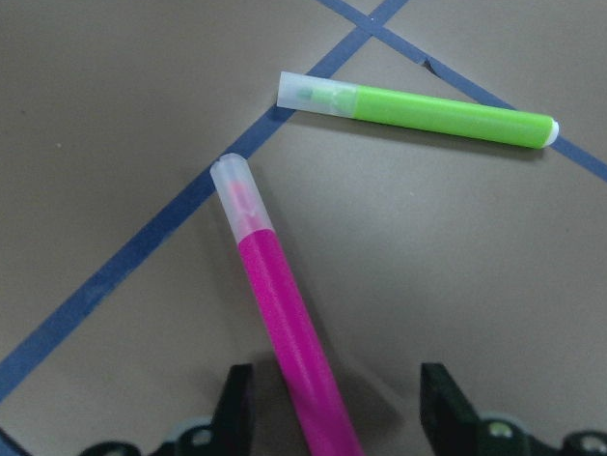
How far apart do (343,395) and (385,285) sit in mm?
46

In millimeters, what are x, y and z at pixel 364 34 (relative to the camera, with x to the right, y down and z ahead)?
(33, -104, 241)

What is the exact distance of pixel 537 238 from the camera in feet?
0.65

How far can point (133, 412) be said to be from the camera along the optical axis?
0.15 m

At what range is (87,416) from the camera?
147 mm

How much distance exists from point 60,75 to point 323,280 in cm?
15.1

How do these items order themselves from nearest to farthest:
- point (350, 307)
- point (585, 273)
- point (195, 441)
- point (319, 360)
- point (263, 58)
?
point (195, 441) < point (319, 360) < point (350, 307) < point (585, 273) < point (263, 58)

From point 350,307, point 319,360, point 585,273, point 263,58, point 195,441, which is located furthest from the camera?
point 263,58

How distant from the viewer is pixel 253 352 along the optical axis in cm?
16.2

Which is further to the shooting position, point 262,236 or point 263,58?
point 263,58

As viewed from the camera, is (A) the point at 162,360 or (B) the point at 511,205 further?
(B) the point at 511,205

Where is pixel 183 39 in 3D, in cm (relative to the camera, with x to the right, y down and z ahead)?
(-6.0, -9.4, 22.3)

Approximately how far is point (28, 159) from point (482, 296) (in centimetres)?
19.4

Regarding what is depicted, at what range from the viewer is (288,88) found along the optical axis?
0.20m

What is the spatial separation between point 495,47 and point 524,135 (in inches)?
2.82

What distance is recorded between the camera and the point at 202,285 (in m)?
0.17

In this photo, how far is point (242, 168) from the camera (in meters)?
0.18

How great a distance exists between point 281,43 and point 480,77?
0.350 ft

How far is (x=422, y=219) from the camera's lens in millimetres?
195

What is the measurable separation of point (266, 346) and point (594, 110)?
0.21 m

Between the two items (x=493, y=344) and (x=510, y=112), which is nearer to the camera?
(x=493, y=344)

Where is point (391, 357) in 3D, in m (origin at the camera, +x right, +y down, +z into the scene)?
(0.033, 0.048, 0.168)

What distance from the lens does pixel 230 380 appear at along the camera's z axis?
0.14 meters
